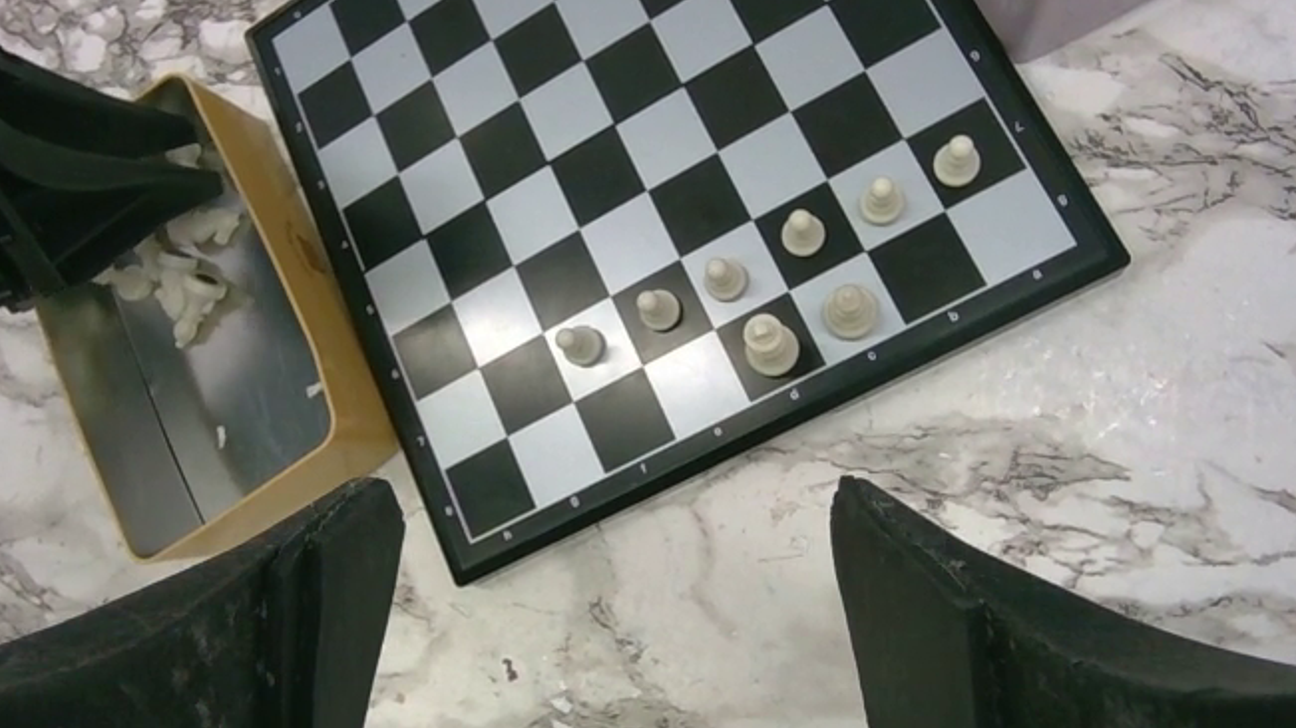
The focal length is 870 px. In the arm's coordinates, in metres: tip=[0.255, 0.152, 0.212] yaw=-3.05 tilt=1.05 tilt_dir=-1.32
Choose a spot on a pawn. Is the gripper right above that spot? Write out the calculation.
Pawn: at (880, 201)
Going straight down, the gripper lands at: (769, 510)
Error right in the image: about 0.048 m
Error up in the image: about 0.107 m
Image right, in the arm's axes = (cos(yaw), sin(yaw)) = (cos(-3.05), sin(-3.05)) = (-0.996, -0.091)
Image up, in the arm's axes = (-sin(yaw), cos(yaw)) = (0.091, -0.996)
Move = error right * image right + error up * image up = 0.048 * (-0.996, -0.091) + 0.107 * (0.091, -0.996) = (-0.038, -0.111) m
New position = tip + move = (0.255, 0.152) + (-0.038, -0.111) = (0.217, 0.041) m
Length of the move = sqrt((-0.038)^2 + (-0.111)^2) = 0.117 m
Lined up (within 0.02 m)? 0.117 >= 0.02, so no
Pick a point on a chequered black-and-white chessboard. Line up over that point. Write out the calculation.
Chequered black-and-white chessboard: at (582, 82)
Going straight down, the gripper lands at: (769, 510)
Error right in the image: about -0.068 m
Error up in the image: about 0.176 m
Image right, in the arm's axes = (cos(yaw), sin(yaw)) = (cos(-3.05), sin(-3.05)) = (-0.996, -0.091)
Image up, in the arm's axes = (-sin(yaw), cos(yaw)) = (0.091, -0.996)
Move = error right * image right + error up * image up = -0.068 * (-0.996, -0.091) + 0.176 * (0.091, -0.996) = (0.084, -0.169) m
New position = tip + move = (0.255, 0.152) + (0.084, -0.169) = (0.339, -0.017) m
Length of the move = sqrt(0.084^2 + (-0.169)^2) = 0.189 m
Lined up before moving (within 0.02 m)? 0.189 >= 0.02, so no
